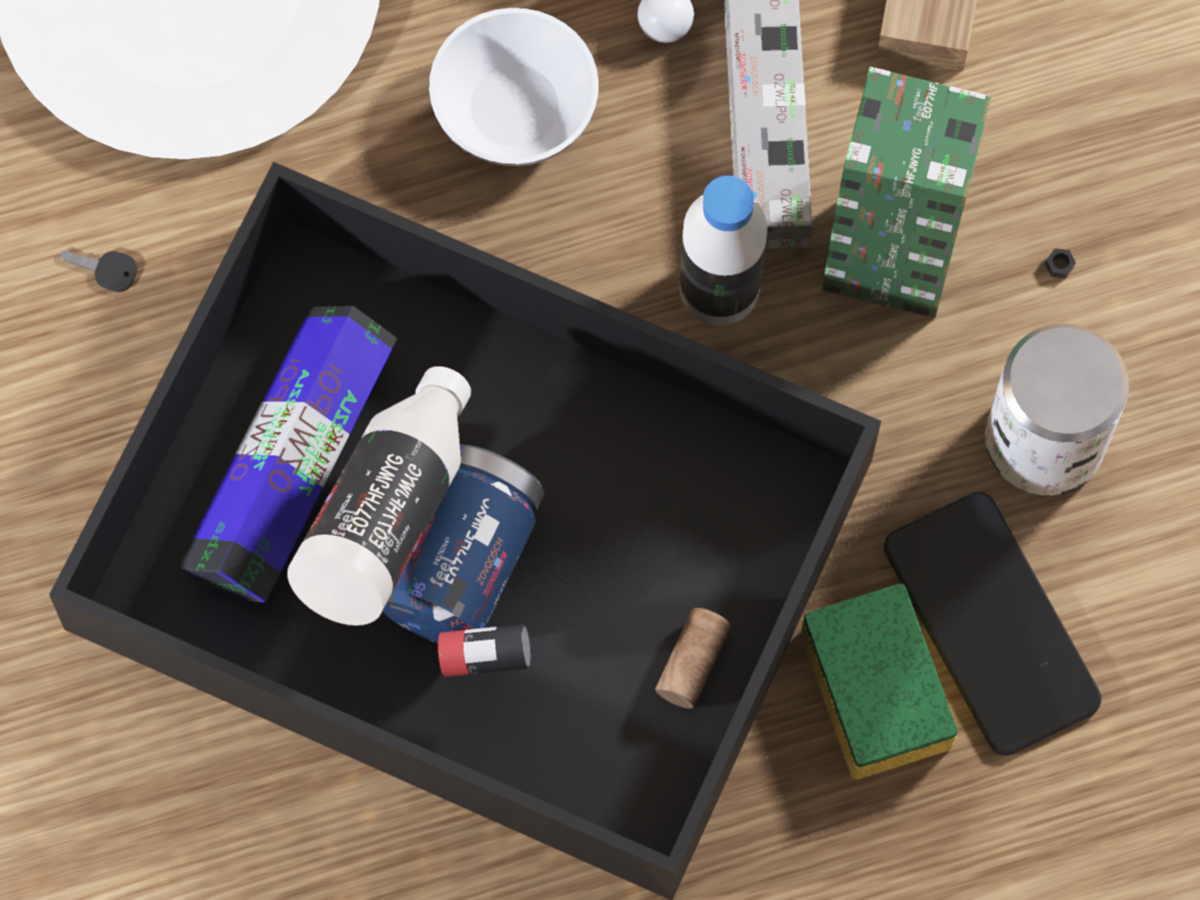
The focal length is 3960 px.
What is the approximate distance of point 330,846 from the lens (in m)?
2.337

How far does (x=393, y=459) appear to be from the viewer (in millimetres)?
2285

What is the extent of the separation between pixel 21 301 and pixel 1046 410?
636 millimetres

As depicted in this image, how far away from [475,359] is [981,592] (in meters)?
0.341

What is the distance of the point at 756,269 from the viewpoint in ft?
7.803

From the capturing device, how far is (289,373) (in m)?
2.390

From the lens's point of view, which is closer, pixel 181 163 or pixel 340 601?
pixel 340 601

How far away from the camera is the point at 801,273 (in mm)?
2455

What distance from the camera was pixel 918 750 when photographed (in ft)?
7.644

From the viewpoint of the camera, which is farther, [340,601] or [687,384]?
[687,384]

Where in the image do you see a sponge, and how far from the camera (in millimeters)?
(878, 681), 2334 millimeters

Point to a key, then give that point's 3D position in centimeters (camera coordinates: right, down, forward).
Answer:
(107, 268), at (-30.5, -11.2, 244.8)

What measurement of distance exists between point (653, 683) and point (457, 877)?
6.51 inches

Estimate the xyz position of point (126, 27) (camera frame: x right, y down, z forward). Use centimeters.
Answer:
(-29.9, -26.7, 249.9)

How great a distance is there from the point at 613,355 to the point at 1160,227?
353 millimetres

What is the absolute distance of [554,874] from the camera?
91.86 inches

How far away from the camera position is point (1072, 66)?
8.204ft

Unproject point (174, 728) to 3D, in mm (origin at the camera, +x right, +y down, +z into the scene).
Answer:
(-254, 166, 2359)
